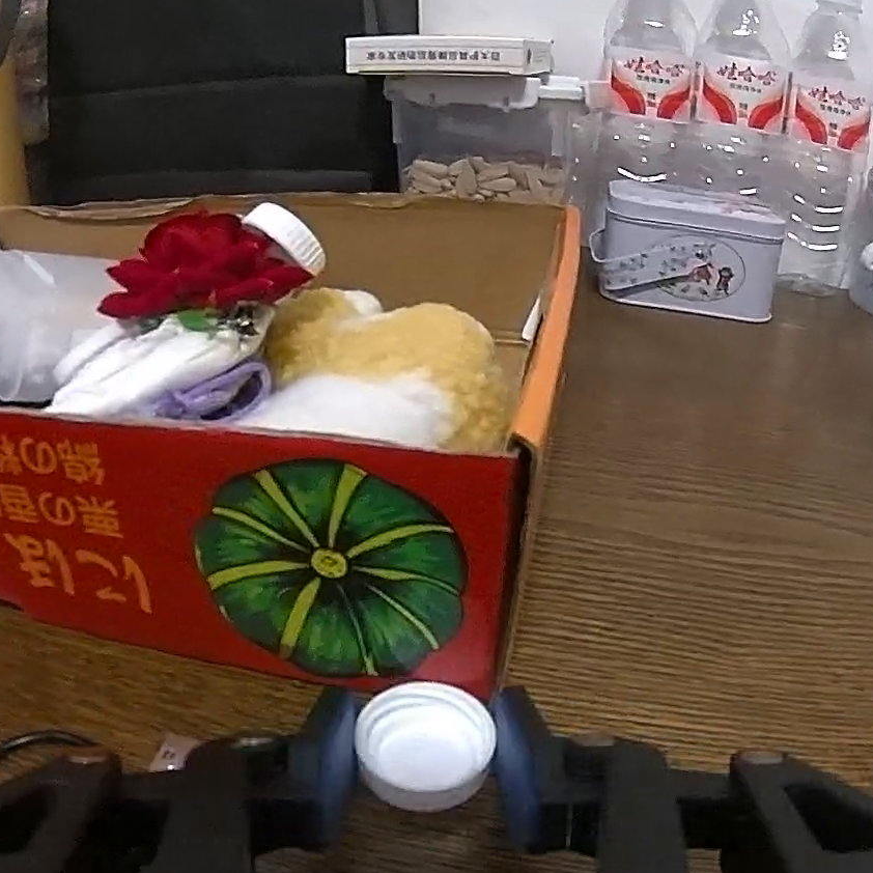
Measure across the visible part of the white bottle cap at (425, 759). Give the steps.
Real size ≈ 2.2 cm
Edges: (425, 682), (425, 812)
Size in pixels = 812 − 682 = 130 px
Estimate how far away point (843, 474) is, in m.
0.276
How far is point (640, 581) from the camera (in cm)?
22.1
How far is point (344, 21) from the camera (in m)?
0.388
